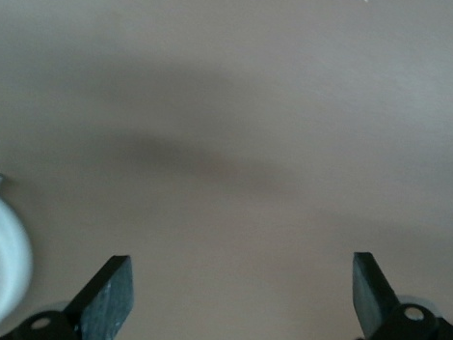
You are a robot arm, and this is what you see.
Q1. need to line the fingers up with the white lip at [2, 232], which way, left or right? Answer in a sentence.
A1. The white lip at [2, 232] is positioned to the gripper's left.

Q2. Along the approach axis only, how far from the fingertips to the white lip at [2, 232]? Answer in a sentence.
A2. Along the gripper's pointing direction, the white lip at [2, 232] lies ahead of the fingertips by 15.9 centimeters.

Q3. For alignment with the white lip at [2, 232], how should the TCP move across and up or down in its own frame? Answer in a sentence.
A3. The in-plane displacement from the gripper axis to the white lip at [2, 232] amounts to 22.5 centimeters left and 5.0 centimeters down.

